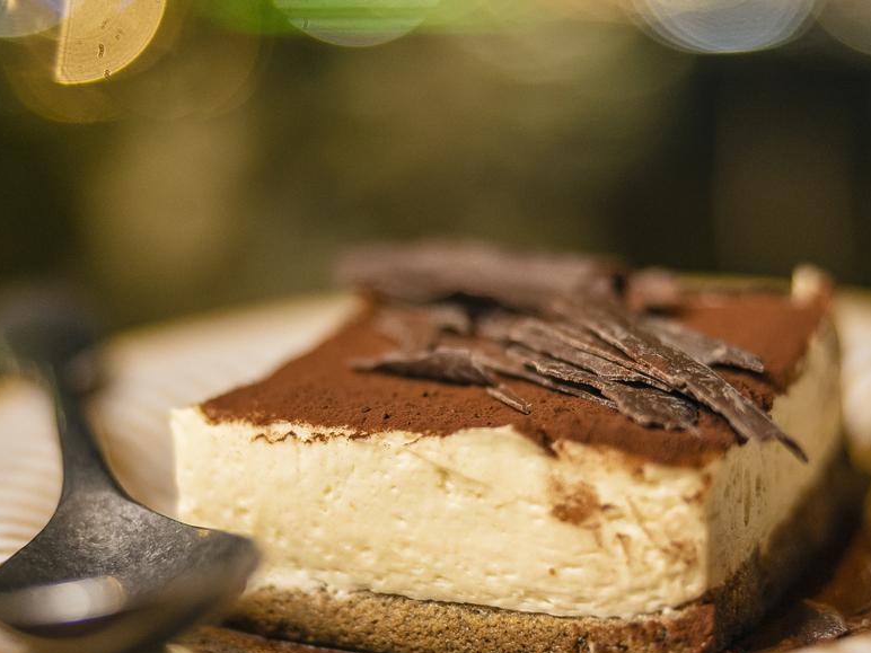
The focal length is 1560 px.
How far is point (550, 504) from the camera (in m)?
0.189
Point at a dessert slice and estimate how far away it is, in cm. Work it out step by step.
Position in the image: (529, 464)
Edge pixels: (183, 493), (842, 441)
Size in pixels = √((842 - 183)² + (493 - 441)²) = 661 px
Physical size ≈ 8.5 cm
Distance from the camera = focal length · physical size / size in pixels = 1560 · 8.5 / 661 = 20.1 cm
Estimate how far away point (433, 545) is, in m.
0.197
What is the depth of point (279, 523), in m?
0.204
